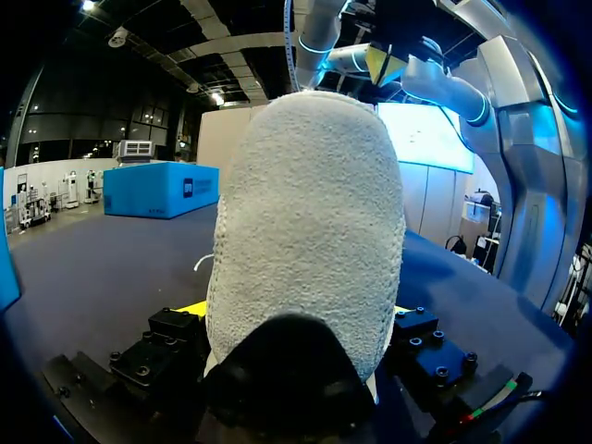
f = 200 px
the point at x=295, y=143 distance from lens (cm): 6
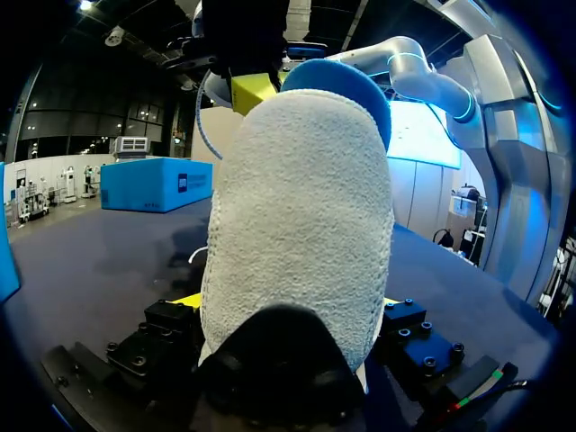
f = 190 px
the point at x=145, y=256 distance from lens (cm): 19
